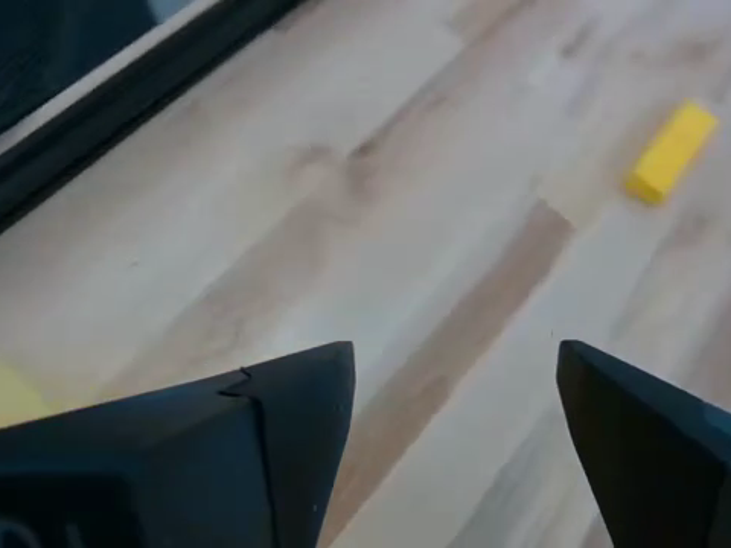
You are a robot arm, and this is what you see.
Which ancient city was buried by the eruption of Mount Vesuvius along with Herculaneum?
Pompeii

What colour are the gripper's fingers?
Black

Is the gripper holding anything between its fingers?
No, nothing

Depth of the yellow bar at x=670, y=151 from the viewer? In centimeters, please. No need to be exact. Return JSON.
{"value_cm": 29}

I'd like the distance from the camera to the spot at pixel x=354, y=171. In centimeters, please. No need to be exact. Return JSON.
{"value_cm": 29}

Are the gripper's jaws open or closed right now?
Open

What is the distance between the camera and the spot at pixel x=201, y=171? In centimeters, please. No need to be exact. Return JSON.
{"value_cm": 28}

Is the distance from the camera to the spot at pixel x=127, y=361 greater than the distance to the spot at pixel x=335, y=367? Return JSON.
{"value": true}

